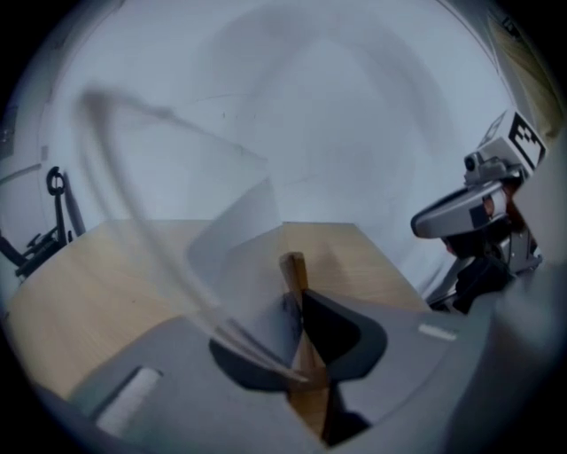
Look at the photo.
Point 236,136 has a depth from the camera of 0.250 m.
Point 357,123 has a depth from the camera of 0.241 m.
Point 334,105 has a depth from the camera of 0.225 m.
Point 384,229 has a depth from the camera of 0.350 m.
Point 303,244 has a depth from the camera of 0.273 m.
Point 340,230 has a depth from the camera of 0.322 m.
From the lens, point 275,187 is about 0.302 m away.
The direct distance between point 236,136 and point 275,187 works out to 0.146 m.
